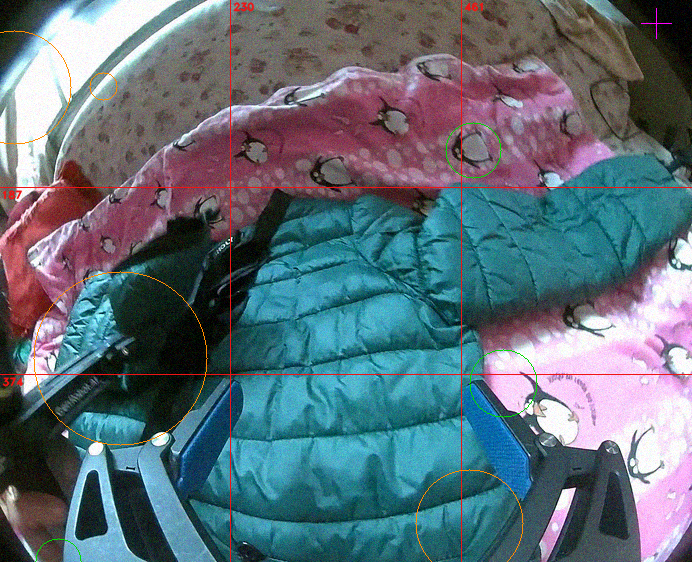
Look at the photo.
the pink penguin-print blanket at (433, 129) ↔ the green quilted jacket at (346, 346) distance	29.1 centimeters
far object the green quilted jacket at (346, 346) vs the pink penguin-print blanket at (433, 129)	the pink penguin-print blanket
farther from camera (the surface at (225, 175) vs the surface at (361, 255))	the surface at (225, 175)
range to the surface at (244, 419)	14.7 centimeters
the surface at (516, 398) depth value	14.0 centimeters
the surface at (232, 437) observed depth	14.0 centimeters
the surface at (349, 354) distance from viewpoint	16.7 centimeters
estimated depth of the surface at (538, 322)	17.8 centimeters
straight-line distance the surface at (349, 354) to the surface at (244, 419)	8.0 centimeters
